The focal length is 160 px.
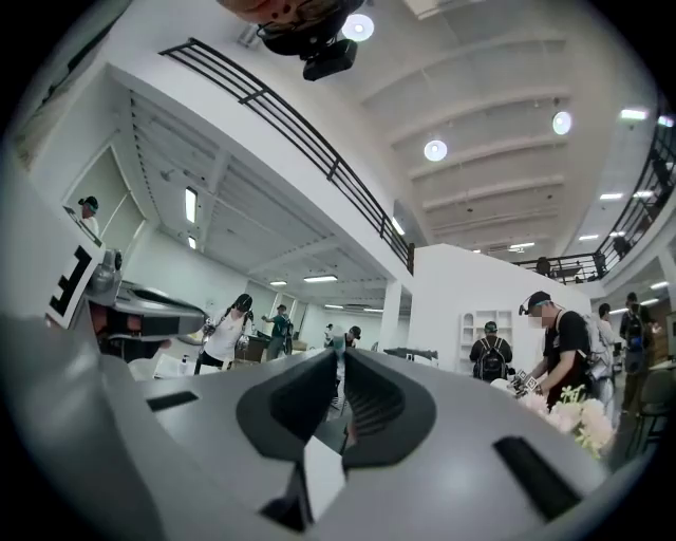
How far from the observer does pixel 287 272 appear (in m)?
5.094

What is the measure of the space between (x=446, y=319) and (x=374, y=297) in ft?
9.545

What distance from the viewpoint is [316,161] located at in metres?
2.124

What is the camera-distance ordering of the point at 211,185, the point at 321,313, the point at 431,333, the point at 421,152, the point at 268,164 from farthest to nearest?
1. the point at 321,313
2. the point at 421,152
3. the point at 431,333
4. the point at 211,185
5. the point at 268,164

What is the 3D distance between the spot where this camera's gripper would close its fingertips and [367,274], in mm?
3927

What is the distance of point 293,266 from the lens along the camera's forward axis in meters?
4.577

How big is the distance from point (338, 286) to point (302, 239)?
2661 mm

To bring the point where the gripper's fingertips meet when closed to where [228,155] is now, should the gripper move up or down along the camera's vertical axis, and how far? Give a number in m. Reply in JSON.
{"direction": "up", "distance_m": 1.395}

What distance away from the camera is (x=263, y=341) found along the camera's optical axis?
3.988 m

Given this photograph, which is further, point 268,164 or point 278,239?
point 278,239

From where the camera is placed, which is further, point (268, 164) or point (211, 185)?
point (211, 185)

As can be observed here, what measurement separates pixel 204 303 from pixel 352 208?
22.170 feet

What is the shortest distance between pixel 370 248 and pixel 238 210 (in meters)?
2.384

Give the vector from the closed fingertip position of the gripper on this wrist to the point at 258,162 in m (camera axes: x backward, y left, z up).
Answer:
(-1.214, 0.818, 1.144)

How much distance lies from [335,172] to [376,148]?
236.4 cm

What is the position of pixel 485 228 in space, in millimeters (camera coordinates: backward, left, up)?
(-5313, -6162, 1793)

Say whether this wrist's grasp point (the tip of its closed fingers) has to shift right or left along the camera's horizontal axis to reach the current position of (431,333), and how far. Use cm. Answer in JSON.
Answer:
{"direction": "right", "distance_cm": 196.9}

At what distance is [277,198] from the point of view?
2116 millimetres

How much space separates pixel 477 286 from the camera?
2.736 meters

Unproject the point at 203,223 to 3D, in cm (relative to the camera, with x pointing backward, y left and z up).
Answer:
(-310.7, 333.8, 115.4)

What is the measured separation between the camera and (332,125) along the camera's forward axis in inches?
102.09

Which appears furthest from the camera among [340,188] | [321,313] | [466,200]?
[321,313]

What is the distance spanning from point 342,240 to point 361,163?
2263mm

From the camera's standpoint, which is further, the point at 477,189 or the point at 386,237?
the point at 477,189

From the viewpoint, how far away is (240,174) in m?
1.785

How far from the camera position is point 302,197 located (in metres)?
1.682

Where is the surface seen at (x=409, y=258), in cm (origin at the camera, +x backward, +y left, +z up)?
(-420.9, -190.0, 34.5)
